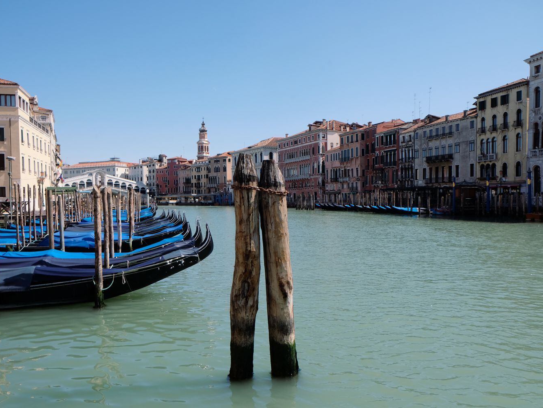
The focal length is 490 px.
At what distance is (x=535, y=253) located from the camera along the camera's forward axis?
38.1 ft

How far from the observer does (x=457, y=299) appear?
678 cm

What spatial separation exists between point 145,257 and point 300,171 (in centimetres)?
5061

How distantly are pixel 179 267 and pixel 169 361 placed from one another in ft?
7.96

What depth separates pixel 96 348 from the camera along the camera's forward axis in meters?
4.74

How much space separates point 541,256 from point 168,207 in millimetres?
59484

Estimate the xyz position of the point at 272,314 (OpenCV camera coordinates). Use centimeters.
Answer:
(1, 78, 346)

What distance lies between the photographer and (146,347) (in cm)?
477

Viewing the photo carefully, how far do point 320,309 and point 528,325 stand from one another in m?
2.38

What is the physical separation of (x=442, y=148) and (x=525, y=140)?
7.57m

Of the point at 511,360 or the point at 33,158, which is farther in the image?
the point at 33,158

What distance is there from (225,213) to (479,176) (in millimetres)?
22485

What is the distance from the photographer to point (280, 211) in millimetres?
3375

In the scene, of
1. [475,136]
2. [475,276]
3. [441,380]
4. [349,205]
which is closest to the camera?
[441,380]

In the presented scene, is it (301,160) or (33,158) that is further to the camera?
(301,160)

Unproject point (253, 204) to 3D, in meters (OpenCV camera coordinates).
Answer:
(-0.13, 0.00, 3.39)

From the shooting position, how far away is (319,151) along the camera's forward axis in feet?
174

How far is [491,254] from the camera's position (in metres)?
11.6

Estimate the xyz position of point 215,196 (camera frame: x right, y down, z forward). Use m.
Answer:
(-8.91, -1.14, 77.39)

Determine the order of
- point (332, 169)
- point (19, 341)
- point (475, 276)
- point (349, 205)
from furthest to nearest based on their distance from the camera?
1. point (332, 169)
2. point (349, 205)
3. point (475, 276)
4. point (19, 341)

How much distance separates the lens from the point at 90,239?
10.9 metres

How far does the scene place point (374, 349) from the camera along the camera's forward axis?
15.3 feet

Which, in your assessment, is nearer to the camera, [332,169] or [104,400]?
[104,400]
